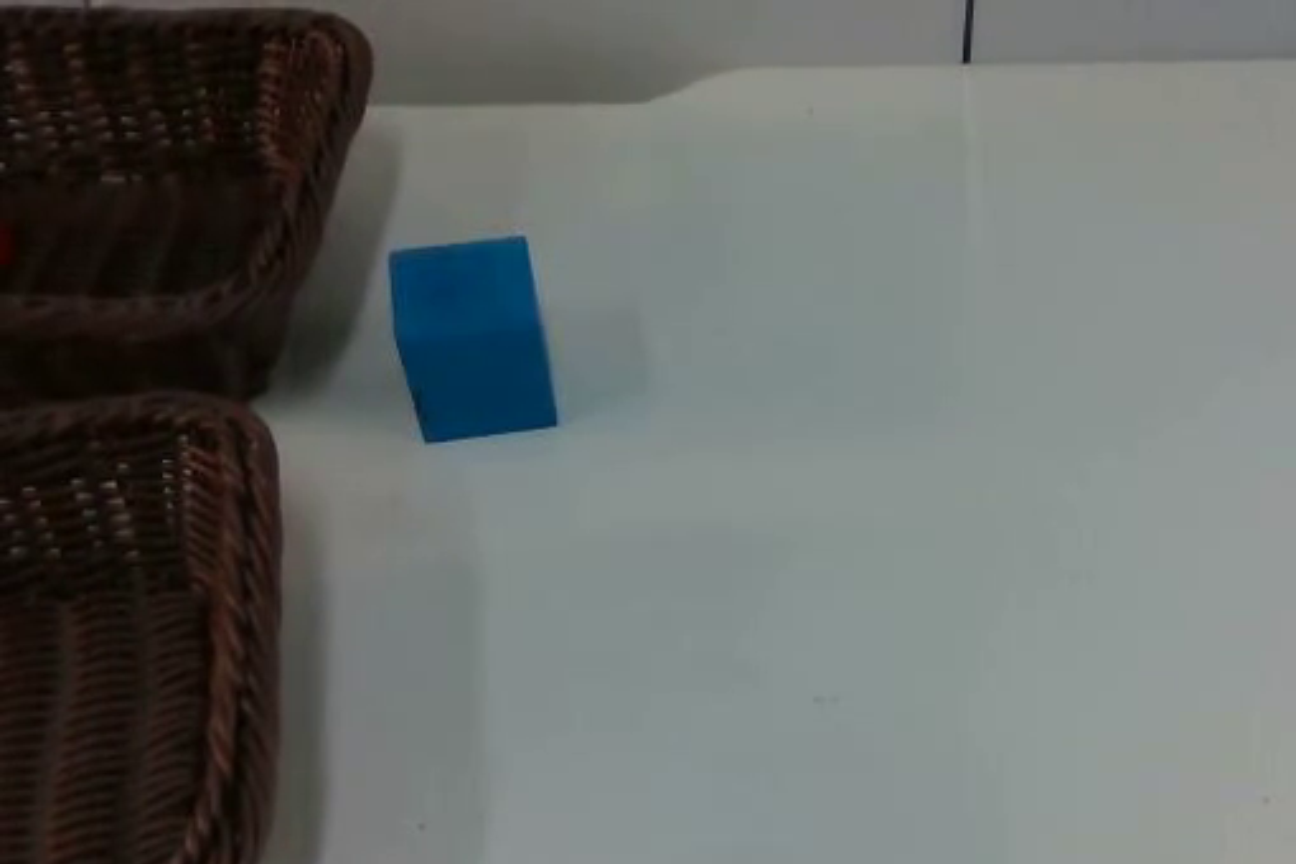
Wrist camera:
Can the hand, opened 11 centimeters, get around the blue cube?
Yep.

